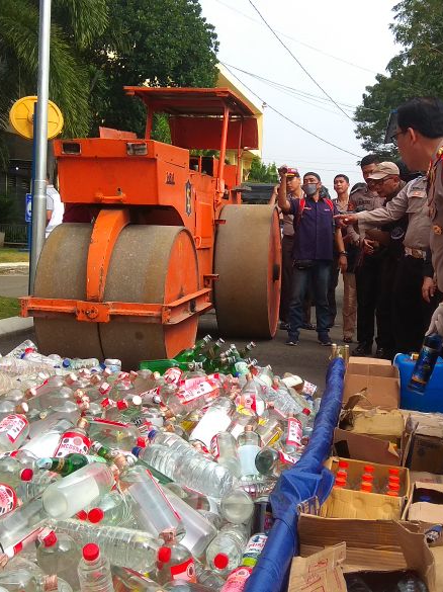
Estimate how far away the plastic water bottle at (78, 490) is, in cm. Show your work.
Edges: (43, 509), (113, 473)
True span ≈ 32.5 cm
Apparent span = sqrt((113 - 43)^2 + (509 - 473)^2) = 79 px
Focal length ≈ 750 px
Depth = focal length * true span / apparent span = 750 * 32.5 / 79 = 308.5 cm
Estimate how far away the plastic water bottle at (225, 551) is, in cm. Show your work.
Edges: (235, 526), (217, 571)
True span ≈ 19.2 cm
Apparent span = sqrt((235 - 217)^2 + (571 - 526)^2) = 48 px
Depth = focal length * true span / apparent span = 750 * 19.2 / 48 = 300.0 cm
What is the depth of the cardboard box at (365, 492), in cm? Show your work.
Edges: (331, 490), (412, 489)
True span ≈ 34.8 cm
Apparent span = sqrt((412 - 331)^2 + (490 - 489)^2) = 81 px
Depth = focal length * true span / apparent span = 750 * 34.8 / 81 = 322.2 cm
